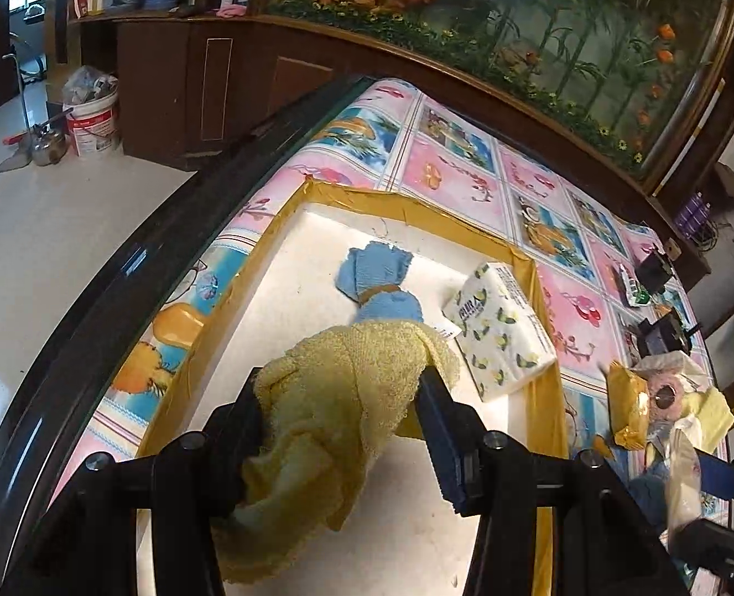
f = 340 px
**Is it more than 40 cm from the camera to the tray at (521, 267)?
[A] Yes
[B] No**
[B] No

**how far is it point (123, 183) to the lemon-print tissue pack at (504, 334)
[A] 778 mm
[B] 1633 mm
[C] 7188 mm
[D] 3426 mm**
[B] 1633 mm

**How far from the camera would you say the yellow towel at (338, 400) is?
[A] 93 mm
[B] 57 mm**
[A] 93 mm

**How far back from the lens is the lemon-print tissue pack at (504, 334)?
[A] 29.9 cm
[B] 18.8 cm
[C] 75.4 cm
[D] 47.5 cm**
[B] 18.8 cm

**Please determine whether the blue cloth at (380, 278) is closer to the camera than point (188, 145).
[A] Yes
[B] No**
[A] Yes

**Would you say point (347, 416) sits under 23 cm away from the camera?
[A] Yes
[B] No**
[A] Yes

